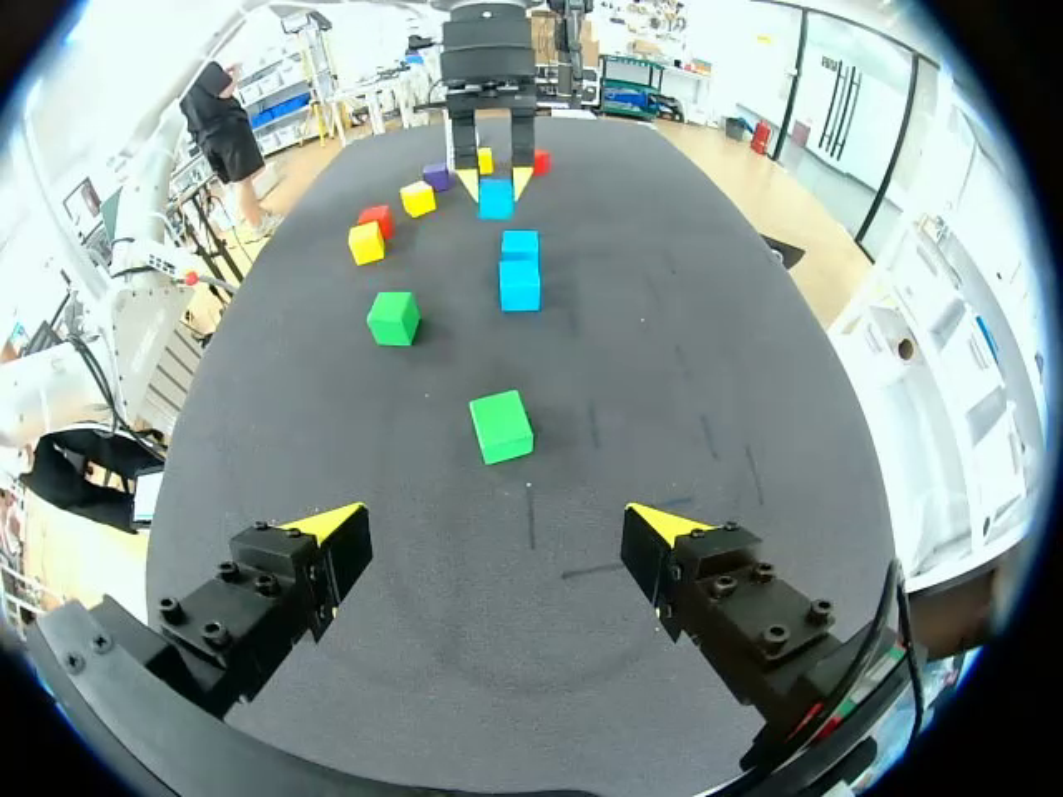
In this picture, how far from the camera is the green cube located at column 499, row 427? 19.4 centimetres
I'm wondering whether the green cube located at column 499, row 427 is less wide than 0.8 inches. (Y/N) N
